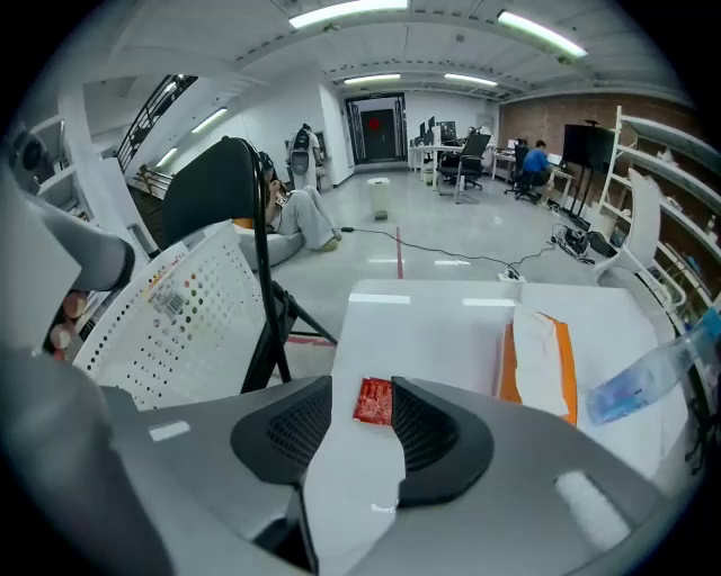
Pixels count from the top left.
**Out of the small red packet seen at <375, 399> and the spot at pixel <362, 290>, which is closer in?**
small red packet seen at <375, 399>

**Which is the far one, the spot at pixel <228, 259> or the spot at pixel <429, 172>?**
spot at pixel <429, 172>

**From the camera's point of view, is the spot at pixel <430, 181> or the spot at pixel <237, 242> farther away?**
spot at pixel <430, 181>

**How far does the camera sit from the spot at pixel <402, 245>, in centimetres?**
128.7

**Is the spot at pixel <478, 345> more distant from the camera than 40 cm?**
Nope

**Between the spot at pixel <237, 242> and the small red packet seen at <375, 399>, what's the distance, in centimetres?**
33.2

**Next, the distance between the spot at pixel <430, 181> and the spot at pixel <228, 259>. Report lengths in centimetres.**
379.7

